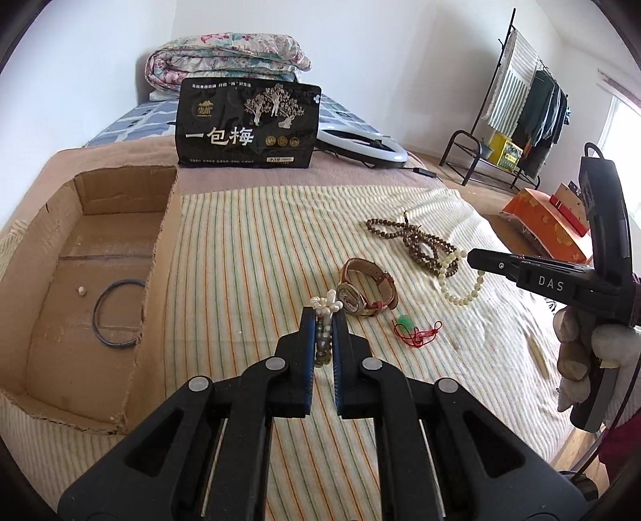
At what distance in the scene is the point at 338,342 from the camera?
0.09m

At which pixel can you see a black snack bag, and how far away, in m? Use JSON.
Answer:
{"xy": [248, 126], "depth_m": 0.349}

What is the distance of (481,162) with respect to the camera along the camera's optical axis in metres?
2.02

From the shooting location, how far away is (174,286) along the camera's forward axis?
19.5 cm

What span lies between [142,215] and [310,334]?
270 millimetres

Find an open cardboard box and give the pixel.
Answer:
[96,277]

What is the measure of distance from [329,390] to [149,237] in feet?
0.77

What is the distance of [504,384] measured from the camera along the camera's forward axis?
18.6 centimetres

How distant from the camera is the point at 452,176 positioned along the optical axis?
5.703ft

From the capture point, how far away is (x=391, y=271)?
0.894ft

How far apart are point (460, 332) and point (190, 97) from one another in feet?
1.60

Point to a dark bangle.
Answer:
(116,315)

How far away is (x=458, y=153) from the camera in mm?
1954

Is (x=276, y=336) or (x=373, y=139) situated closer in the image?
(x=276, y=336)

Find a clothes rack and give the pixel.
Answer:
(517, 120)

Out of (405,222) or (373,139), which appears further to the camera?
(373,139)

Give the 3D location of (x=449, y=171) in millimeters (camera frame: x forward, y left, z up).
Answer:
(1803, -1078, 685)

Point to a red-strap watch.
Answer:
[367, 289]

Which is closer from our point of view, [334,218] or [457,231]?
[334,218]

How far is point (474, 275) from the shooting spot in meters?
0.31

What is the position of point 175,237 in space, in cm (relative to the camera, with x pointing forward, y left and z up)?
(23.0, 15.5, 1.7)

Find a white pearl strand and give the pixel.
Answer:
[325, 307]

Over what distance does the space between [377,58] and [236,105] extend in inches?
62.12
